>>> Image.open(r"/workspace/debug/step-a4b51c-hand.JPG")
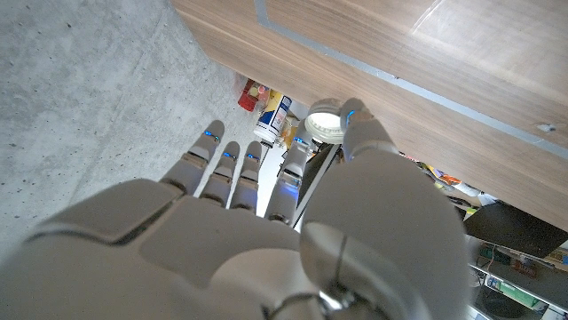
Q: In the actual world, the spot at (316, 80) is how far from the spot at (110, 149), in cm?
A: 46.7
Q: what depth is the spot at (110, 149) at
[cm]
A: 43.1
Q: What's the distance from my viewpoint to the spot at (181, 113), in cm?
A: 60.2
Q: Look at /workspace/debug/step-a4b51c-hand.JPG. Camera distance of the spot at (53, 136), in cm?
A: 32.4
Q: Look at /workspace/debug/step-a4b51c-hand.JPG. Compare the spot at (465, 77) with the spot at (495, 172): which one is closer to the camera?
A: spot at (465, 77)
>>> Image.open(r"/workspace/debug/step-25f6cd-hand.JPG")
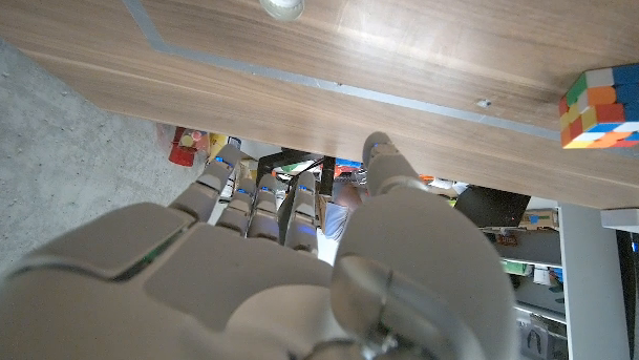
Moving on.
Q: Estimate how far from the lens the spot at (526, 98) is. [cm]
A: 29.4
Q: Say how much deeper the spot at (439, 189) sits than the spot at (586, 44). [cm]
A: 91.6
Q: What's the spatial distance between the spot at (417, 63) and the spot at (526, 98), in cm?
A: 14.9
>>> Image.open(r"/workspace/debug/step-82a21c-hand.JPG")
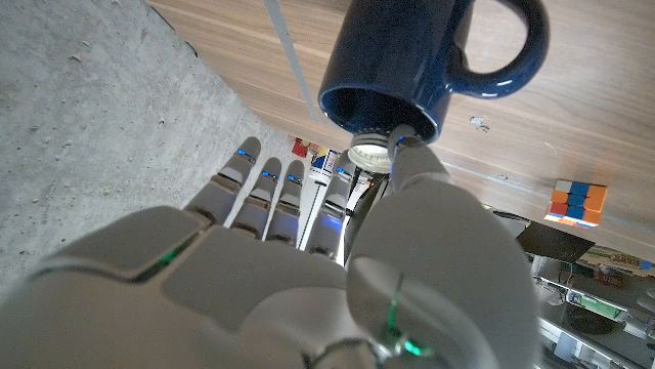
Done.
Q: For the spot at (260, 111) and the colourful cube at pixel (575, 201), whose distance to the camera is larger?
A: spot at (260, 111)
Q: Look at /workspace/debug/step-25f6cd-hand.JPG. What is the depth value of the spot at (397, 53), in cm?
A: 25.2
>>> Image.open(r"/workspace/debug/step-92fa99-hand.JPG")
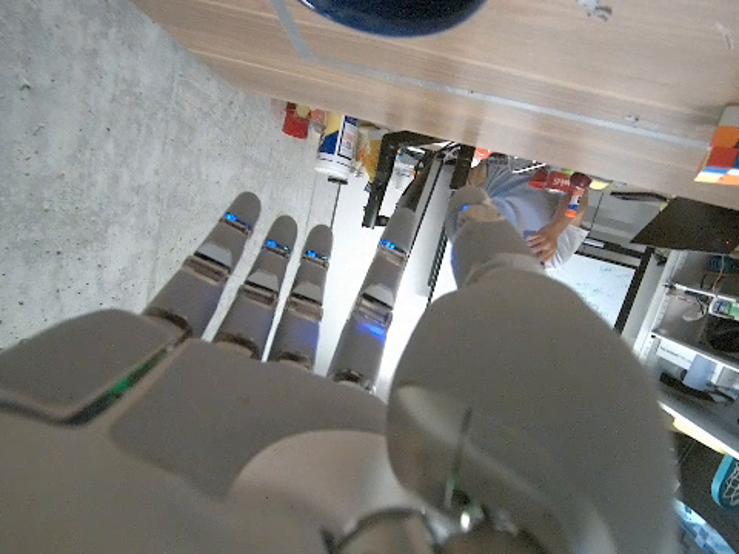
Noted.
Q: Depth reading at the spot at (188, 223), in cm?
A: 68.9
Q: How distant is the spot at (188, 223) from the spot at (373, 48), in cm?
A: 49.4
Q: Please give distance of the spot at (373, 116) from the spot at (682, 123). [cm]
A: 45.7
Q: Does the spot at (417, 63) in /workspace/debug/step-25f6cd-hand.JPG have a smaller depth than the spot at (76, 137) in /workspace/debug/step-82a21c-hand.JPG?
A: Yes.
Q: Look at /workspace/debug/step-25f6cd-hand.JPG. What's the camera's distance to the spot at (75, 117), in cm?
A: 43.1
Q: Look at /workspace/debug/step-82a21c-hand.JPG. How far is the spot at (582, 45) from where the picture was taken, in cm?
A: 16.7
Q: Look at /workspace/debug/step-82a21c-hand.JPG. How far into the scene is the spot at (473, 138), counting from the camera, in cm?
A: 35.8
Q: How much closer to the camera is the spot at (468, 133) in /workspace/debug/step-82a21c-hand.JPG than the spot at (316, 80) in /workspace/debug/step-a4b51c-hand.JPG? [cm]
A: 6.3
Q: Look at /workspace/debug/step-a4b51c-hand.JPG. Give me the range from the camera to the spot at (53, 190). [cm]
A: 35.9
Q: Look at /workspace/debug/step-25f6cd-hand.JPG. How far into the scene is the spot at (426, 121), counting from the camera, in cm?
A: 36.9
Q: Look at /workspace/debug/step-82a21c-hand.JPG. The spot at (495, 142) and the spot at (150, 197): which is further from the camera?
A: spot at (150, 197)
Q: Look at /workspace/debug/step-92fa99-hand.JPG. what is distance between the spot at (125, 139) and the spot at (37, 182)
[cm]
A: 14.0
